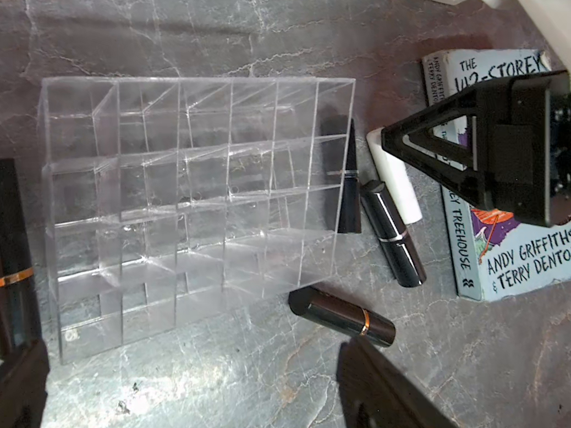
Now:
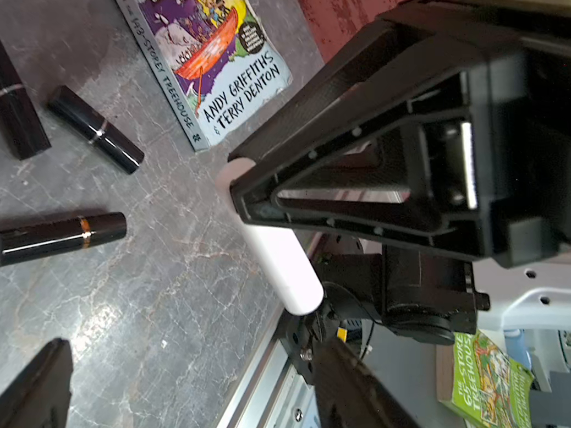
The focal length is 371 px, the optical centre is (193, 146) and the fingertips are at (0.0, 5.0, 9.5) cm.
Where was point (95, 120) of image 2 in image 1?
[398, 223]
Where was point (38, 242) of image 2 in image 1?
[329, 309]
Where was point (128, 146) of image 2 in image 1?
[416, 260]
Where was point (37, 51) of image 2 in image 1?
[363, 144]
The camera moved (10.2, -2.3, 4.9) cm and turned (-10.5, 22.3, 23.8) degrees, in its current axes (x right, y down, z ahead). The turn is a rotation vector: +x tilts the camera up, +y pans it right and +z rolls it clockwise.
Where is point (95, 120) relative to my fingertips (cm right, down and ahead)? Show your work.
Match in image 1: (398, 223)
Lens distortion: small
Corrected for the turn = (398, 223) rotated by (10.5, -22.3, -23.8) degrees = (237, 100)
Parallax in x = 237 - 95 = 142 px
Pixels from centre = 237 - 193 = 44 px
Depth = (focal length * move right - pixels from centre * move ahead) / parallax = (371 * 10.2 - 44 * 4.9) / 142 = (3784.2 - 215.6) / 142 = 3568.6 / 142 = 25.1 cm
Right of the camera: about -6.6 cm
Down from the camera: about -1.6 cm
Offset = (right, down, depth) - fingertips = (-6.6, -1.6, 25.1) - (0.0, 5.0, 9.5) = (-6.6, -6.6, 15.6) cm
Would closing now pinch that exact spot? no
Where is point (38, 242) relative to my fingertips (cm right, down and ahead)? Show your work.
Match in image 1: (329, 309)
Lens distortion: small
Corrected for the turn = (329, 309) rotated by (10.5, -22.3, -23.8) degrees = (213, 193)
Parallax in x = 213 - 38 = 175 px
Pixels from centre = 213 - 193 = 20 px
Depth = (focal length * move right - pixels from centre * move ahead) / parallax = (371 * 10.2 - 20 * 4.9) / 175 = (3784.2 - 98) / 175 = 3686.2 / 175 = 21.1 cm
Right of the camera: about -8.8 cm
Down from the camera: about 5.1 cm
Offset = (right, down, depth) - fingertips = (-8.8, 5.1, 21.1) - (0.0, 5.0, 9.5) = (-8.8, 0.1, 11.6) cm
Would closing now pinch that exact spot? no
